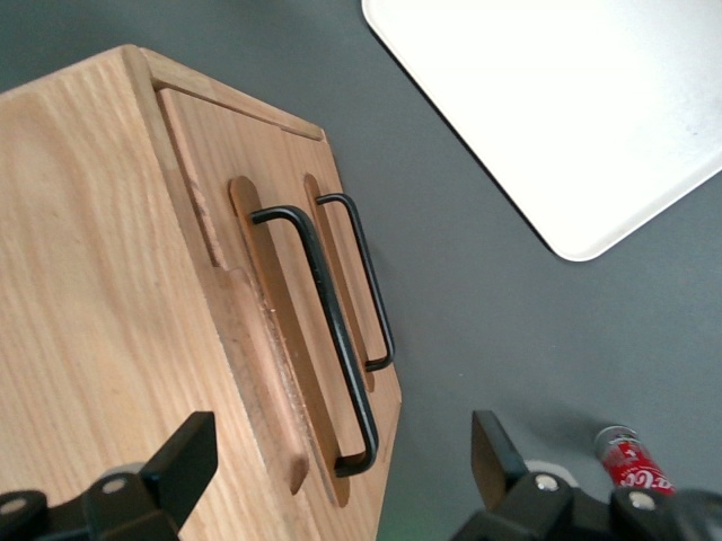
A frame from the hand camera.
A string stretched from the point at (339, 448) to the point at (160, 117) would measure 21.0 cm.
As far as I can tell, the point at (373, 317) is 47.1 cm from the camera.
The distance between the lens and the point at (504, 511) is 8.6 cm.
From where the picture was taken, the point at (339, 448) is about 27.2 cm away.
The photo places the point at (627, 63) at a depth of 43.4 cm.
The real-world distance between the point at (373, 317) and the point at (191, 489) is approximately 35.4 cm.
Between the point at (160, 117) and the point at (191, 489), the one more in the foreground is the point at (191, 489).
